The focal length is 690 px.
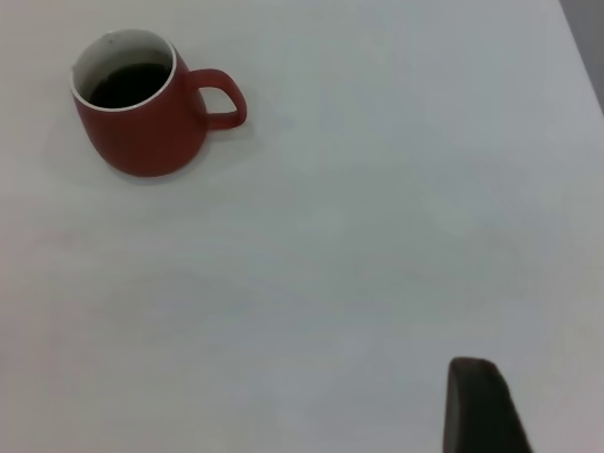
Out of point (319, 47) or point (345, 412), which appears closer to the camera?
point (345, 412)

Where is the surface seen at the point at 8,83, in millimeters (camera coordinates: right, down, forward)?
(-254, -124, 609)

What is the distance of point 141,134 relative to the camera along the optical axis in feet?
1.674

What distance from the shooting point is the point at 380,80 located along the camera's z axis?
59.4 cm

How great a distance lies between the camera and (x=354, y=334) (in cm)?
48.8

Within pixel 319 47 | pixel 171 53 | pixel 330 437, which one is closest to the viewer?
pixel 330 437

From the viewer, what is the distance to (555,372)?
18.48 inches

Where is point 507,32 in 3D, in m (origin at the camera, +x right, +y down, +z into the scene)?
(0.182, -0.172, 0.613)

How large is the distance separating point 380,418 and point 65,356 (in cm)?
22.1

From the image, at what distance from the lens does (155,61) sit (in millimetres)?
548

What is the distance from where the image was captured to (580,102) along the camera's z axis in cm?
57.4

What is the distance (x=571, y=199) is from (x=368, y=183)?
155 mm

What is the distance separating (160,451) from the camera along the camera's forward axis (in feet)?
1.501

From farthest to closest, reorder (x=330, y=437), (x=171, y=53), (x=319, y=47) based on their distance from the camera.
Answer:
(x=319, y=47)
(x=171, y=53)
(x=330, y=437)

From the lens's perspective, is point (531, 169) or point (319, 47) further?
point (319, 47)

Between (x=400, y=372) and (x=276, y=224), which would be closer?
(x=400, y=372)

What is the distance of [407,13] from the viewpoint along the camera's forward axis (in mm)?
629

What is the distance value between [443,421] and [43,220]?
13.06 inches

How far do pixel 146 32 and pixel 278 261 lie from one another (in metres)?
0.201

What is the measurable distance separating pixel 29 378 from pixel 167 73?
0.811 feet

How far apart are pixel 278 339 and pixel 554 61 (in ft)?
1.112

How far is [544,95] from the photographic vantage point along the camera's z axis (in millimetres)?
578

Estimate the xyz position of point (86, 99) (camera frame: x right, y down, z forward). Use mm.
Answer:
(-164, -96, 532)
